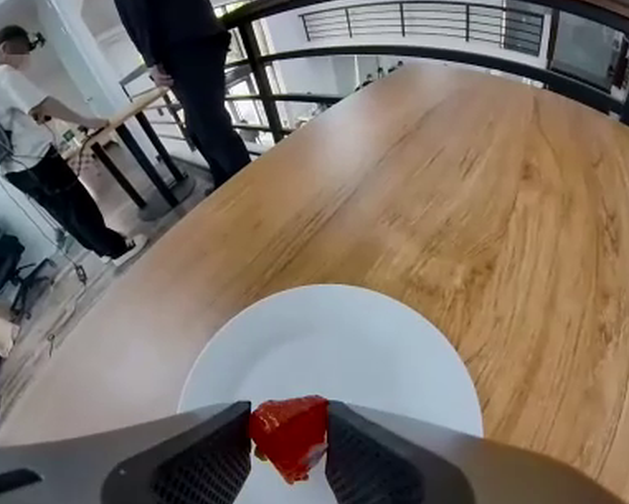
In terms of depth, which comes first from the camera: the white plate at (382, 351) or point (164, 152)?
the white plate at (382, 351)
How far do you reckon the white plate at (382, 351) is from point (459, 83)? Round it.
47 centimeters
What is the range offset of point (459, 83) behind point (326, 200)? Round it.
16 centimeters
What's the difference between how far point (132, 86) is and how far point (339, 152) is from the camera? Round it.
161 centimeters
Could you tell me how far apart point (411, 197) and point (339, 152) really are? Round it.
10 centimeters
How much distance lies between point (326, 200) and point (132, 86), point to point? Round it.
285 centimeters
